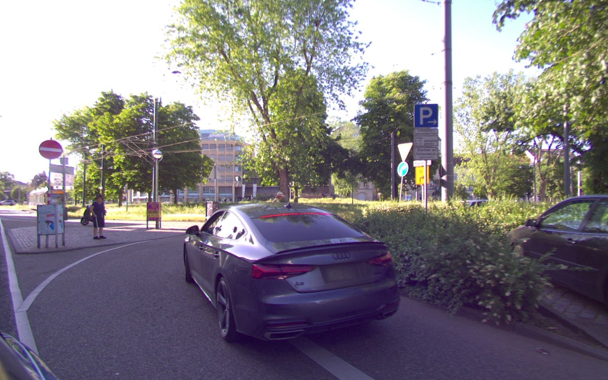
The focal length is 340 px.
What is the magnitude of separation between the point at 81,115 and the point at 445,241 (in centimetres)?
5591

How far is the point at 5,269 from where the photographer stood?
742cm

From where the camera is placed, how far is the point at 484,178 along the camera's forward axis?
58.6 metres

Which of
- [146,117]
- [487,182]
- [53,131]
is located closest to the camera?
[146,117]

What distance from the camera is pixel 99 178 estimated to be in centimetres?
4552

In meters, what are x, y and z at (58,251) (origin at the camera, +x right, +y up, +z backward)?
(-7.13, -1.73, -9.93)

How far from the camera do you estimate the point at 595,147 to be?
97.9 feet

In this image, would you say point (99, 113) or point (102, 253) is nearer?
point (102, 253)

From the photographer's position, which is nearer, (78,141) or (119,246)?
(119,246)

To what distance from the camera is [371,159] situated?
35.4 m

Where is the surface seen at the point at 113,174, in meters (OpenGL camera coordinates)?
(-25.04, 2.03, -45.00)

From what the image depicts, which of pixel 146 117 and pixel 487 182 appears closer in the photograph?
pixel 146 117

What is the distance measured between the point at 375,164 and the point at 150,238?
81.7ft

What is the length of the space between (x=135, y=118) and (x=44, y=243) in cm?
2835

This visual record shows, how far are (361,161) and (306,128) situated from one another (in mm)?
11240

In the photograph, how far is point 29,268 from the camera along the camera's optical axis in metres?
7.53

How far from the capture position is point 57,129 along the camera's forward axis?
49.1m

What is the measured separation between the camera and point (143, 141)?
3644cm

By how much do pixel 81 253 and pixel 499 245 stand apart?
10.1m

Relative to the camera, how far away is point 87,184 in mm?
51879

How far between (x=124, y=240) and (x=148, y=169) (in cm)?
2734

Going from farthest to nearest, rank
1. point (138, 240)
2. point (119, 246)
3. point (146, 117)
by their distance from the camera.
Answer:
1. point (146, 117)
2. point (138, 240)
3. point (119, 246)

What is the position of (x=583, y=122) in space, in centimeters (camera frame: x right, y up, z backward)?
(692, 163, -845)
